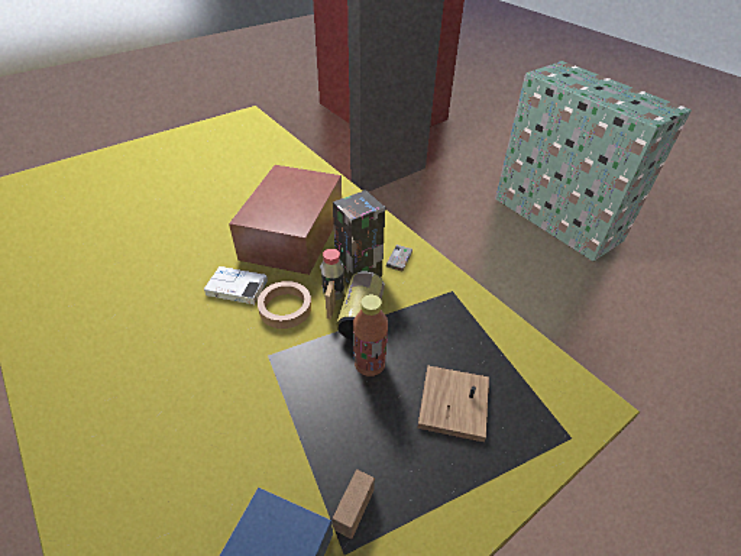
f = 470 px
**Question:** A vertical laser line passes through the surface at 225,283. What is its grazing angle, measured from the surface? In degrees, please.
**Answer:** 90

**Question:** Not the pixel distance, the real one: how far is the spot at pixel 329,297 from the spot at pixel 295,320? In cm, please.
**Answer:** 7.9

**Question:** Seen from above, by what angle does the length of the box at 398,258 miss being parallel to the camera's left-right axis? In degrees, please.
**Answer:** 69

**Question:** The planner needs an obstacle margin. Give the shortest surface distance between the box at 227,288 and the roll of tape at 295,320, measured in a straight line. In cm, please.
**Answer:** 1.2

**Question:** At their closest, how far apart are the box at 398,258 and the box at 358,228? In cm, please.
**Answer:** 2.2

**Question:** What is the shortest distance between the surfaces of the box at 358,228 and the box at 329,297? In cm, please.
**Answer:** 4.9

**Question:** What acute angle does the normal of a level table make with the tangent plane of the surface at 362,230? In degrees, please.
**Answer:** 0

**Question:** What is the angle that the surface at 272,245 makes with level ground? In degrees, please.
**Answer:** 90

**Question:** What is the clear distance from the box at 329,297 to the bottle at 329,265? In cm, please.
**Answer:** 0.8

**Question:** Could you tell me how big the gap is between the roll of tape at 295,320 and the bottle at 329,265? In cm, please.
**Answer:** 2.9

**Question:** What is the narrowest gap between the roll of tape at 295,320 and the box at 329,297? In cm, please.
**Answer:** 3.4

